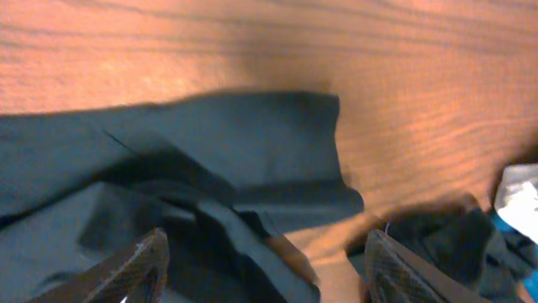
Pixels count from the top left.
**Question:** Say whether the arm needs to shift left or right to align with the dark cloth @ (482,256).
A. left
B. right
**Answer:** B. right

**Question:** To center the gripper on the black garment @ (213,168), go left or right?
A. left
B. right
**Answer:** A. left

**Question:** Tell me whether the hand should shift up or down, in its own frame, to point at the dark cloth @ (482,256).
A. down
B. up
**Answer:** A. down

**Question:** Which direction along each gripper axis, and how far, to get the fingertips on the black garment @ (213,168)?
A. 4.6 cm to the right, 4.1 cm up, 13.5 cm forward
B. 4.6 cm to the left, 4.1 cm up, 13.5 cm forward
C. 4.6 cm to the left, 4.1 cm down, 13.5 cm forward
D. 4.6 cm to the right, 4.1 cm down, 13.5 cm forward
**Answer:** C. 4.6 cm to the left, 4.1 cm down, 13.5 cm forward

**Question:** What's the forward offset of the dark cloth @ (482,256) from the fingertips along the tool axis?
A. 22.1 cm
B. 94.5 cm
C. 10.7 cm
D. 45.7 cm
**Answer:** C. 10.7 cm

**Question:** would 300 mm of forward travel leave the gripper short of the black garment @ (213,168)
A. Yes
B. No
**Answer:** B. No

